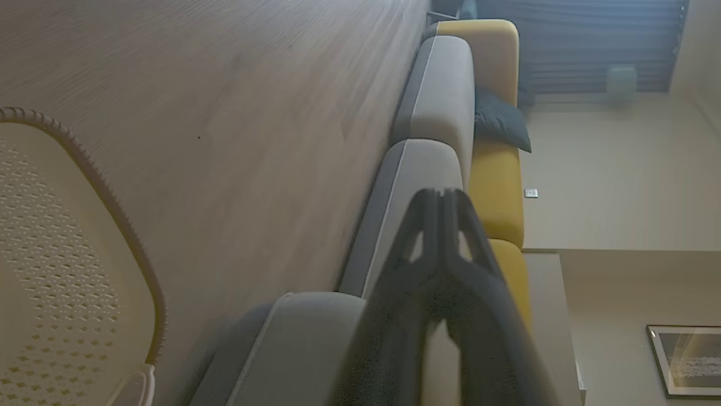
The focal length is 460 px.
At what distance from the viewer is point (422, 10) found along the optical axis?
9.598 feet

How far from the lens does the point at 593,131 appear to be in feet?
10.48

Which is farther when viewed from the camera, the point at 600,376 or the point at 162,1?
the point at 600,376

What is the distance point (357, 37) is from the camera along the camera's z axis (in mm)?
1644

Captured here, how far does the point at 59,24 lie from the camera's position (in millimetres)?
581

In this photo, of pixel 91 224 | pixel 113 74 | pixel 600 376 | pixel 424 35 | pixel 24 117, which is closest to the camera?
pixel 24 117

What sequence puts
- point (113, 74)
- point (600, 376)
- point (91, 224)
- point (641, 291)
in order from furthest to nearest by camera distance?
point (641, 291)
point (600, 376)
point (113, 74)
point (91, 224)

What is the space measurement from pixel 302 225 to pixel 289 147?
0.22 meters

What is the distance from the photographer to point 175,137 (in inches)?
31.03

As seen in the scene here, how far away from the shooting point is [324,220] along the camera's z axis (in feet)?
4.61

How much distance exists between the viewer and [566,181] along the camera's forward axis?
284.0 centimetres

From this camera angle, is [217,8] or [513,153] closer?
[217,8]

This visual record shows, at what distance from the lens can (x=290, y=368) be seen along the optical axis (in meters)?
0.76

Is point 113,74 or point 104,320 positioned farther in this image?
point 113,74

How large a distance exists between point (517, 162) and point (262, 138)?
76.35 inches

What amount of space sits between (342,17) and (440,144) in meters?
0.69

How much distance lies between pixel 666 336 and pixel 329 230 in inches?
77.63

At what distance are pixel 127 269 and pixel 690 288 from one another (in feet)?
9.43

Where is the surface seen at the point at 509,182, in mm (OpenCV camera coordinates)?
(811, -106, 2459)

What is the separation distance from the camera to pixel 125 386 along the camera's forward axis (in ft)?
1.69

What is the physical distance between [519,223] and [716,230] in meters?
1.25

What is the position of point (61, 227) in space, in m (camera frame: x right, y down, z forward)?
(-0.276, 0.020, 0.491)

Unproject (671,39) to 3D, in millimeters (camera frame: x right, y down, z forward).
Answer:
(2355, -1238, 3042)
